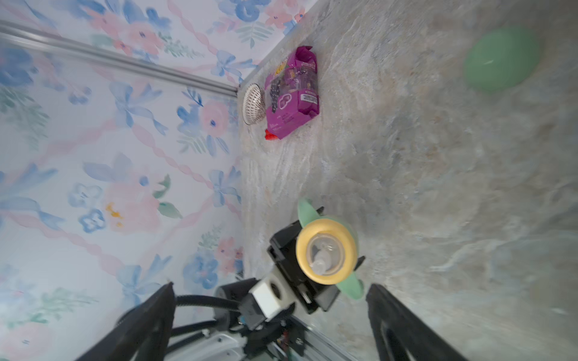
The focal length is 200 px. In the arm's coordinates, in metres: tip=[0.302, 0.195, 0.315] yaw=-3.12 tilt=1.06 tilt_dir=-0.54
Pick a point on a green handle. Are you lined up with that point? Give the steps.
Green handle: at (352, 286)
Spot straight below the gripper: (472, 227)
Error right in the image ~ -0.059 m
Error up in the image ~ -0.053 m
Image right, in the arm's axes = (cos(yaw), sin(yaw)) = (cos(-3.12), sin(-3.12)) = (-1.000, -0.022)
Image up, in the arm's axes = (-sin(yaw), cos(yaw)) = (0.022, -1.000)
Move = error right * image right + error up * image up = -0.059 * (-1.000, -0.022) + (-0.053) * (0.022, -1.000) = (0.058, 0.054) m
New position = tip + move = (0.302, 0.195) + (0.058, 0.054) = (0.360, 0.249) m
Distance to move = sqrt(0.058**2 + 0.054**2) = 0.079 m
Lined up (within 0.02 m)? 0.079 >= 0.02, so no
